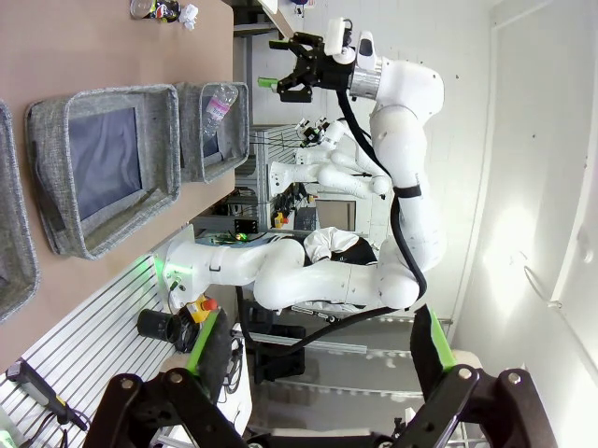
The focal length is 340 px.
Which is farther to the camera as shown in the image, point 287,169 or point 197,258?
point 287,169

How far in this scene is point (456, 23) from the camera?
264.0cm

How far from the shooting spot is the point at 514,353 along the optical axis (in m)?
2.204

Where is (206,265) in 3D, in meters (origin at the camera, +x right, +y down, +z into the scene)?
(-0.270, 0.103, 0.933)

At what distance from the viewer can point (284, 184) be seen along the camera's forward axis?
2072mm

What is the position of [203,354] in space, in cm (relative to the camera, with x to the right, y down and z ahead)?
(-3.5, 4.5, 11.2)

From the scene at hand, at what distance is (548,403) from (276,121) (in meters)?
3.431

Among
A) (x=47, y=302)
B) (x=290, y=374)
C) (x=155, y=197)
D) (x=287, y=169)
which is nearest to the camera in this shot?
(x=47, y=302)

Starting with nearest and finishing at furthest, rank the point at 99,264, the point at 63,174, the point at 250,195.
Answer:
the point at 63,174 → the point at 99,264 → the point at 250,195

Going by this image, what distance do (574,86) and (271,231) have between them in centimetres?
219.3

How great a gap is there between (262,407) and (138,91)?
10.399ft

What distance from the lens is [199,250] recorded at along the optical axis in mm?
964

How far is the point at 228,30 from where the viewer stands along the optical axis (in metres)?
0.879

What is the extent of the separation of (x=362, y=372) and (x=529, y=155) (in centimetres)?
263.6

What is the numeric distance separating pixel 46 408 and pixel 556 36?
9.870ft

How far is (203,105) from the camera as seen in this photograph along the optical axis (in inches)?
27.41

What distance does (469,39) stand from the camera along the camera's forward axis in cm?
266.7

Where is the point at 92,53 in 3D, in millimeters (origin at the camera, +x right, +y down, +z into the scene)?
(-329, -277, 410)

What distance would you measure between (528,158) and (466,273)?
5.477ft

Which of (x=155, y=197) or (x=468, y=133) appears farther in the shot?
(x=468, y=133)

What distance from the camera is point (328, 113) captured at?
3233mm

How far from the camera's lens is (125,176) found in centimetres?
54.9

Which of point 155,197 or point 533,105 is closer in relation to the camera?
point 155,197
